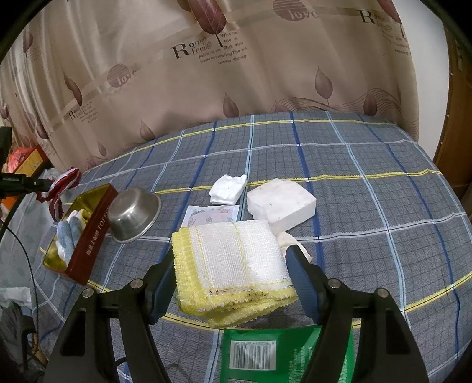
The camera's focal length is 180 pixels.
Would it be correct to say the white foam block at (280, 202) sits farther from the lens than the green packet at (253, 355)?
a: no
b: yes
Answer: b
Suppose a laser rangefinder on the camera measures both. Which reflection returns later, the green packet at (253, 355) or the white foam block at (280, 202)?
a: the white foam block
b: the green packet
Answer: a
